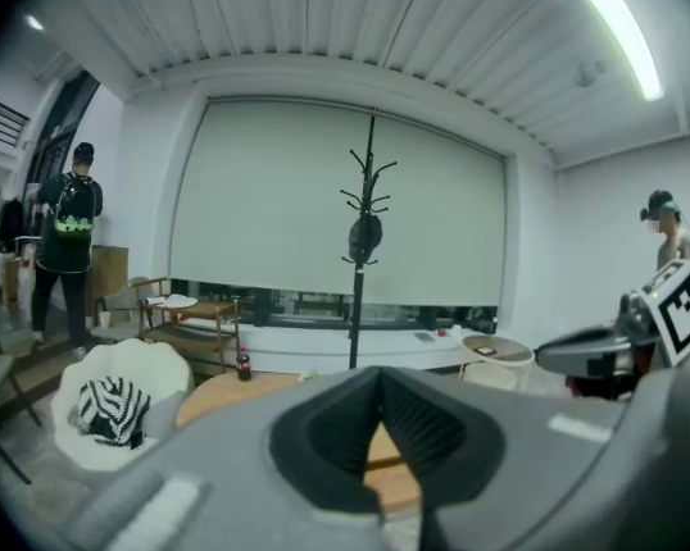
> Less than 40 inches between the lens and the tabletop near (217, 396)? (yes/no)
Yes
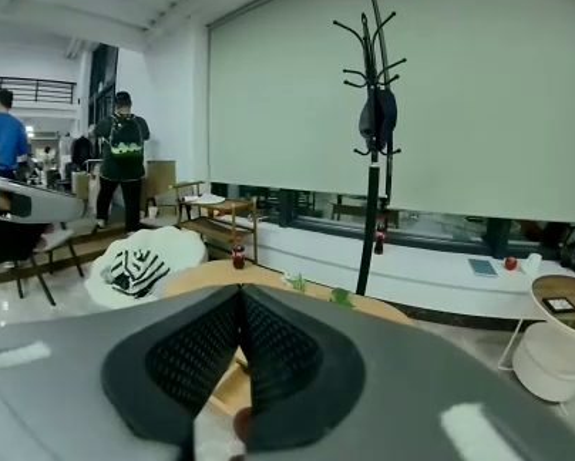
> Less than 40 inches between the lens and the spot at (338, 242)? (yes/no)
No
